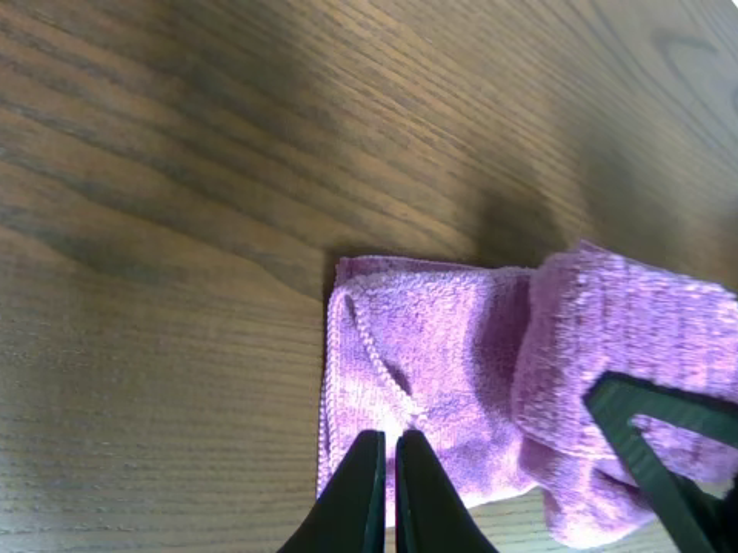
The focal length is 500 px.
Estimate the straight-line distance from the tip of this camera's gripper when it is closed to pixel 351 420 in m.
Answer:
0.102

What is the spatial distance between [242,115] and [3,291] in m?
0.092

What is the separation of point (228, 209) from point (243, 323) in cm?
4.0

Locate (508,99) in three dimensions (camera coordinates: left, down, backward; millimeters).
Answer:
(-74, -94, -263)

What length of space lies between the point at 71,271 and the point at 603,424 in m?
0.173

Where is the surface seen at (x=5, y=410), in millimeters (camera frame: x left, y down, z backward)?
(100, 37, -140)

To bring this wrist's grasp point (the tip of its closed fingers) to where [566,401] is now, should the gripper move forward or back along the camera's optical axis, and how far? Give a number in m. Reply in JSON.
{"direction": "forward", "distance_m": 0.069}

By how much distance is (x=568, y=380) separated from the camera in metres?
0.163

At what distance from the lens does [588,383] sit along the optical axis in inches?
6.37

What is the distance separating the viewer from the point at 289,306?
18.8 cm

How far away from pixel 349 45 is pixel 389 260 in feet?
0.299

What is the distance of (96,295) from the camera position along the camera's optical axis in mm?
153

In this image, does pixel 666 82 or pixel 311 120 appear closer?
pixel 311 120

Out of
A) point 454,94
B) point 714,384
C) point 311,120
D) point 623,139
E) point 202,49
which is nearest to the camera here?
point 714,384

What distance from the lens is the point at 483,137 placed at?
0.251 metres

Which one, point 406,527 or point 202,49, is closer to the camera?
point 406,527

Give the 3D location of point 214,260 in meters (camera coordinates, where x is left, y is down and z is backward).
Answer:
(0.053, -0.005, -0.174)

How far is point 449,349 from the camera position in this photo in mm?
210

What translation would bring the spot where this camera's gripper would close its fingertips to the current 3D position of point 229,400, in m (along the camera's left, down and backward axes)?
(0.051, 0.009, -0.080)

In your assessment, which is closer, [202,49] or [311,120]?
[202,49]

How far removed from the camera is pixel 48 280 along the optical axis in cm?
14.7

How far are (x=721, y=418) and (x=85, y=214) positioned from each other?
19.9 centimetres

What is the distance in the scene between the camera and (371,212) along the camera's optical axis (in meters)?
0.211

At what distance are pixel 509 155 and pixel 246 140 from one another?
0.143 meters

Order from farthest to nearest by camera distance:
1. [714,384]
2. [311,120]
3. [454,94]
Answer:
[454,94], [311,120], [714,384]

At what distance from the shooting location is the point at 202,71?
17.3 cm

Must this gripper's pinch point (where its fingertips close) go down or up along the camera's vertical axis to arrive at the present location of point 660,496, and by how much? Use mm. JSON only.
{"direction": "down", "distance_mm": 36}
